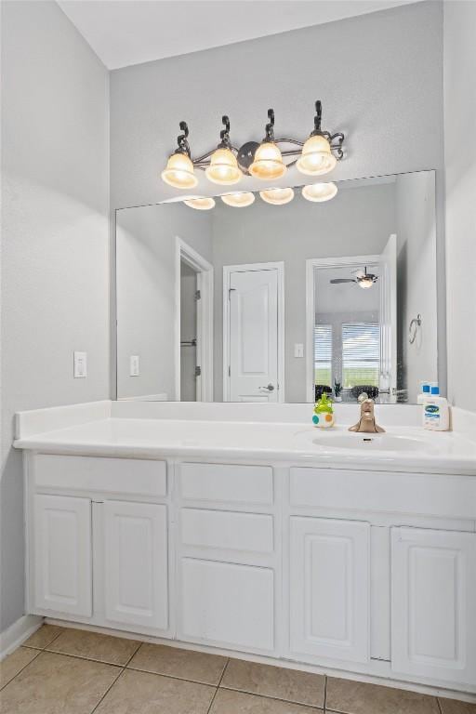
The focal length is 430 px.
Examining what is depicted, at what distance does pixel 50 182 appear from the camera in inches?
70.9

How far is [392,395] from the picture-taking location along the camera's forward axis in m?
1.85

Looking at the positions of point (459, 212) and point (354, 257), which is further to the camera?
point (354, 257)

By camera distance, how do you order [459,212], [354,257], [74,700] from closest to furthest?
[74,700] → [459,212] → [354,257]

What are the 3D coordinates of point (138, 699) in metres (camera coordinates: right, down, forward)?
(-0.31, 1.06, 1.33)

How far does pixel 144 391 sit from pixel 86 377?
11.4 inches

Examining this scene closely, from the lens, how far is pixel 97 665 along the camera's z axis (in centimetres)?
147

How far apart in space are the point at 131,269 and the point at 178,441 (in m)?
1.04

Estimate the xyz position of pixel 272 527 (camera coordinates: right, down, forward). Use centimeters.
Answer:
(11, 56, 139)

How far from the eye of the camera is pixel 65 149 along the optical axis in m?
1.90

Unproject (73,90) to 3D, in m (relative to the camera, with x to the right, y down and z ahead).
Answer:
(-0.75, -1.22, 1.96)

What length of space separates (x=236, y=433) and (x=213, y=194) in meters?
1.15

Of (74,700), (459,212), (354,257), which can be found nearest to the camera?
(74,700)

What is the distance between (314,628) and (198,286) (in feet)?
4.83

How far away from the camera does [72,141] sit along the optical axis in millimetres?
1948

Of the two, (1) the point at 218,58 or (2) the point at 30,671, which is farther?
(1) the point at 218,58

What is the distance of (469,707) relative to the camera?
128cm

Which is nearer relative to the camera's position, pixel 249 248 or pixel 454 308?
pixel 454 308

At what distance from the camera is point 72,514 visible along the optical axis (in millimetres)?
1593

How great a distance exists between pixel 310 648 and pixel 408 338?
3.99 ft

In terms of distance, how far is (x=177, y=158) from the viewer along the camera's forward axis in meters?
2.01

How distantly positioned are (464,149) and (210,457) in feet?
4.67

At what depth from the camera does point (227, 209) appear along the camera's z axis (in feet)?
6.70
